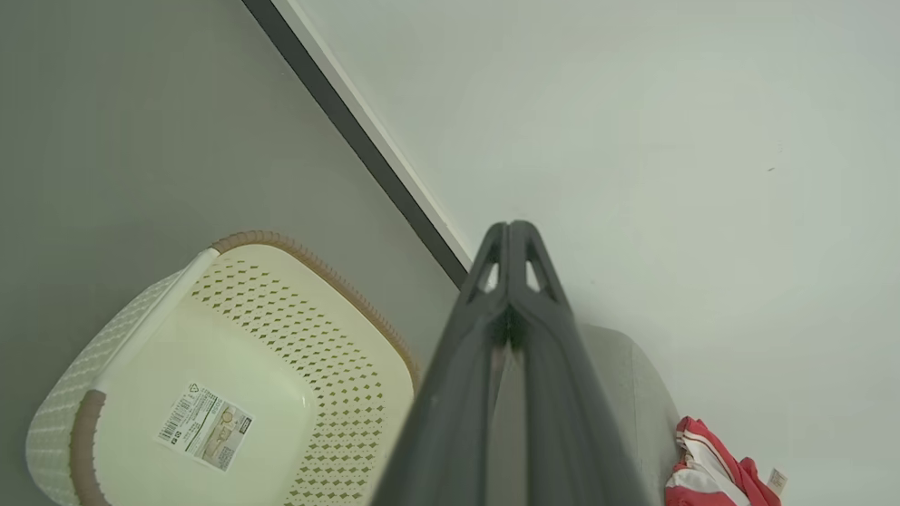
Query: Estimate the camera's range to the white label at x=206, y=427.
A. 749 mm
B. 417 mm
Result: B.
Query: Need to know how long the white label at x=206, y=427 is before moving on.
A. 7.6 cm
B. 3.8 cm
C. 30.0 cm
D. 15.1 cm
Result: A.
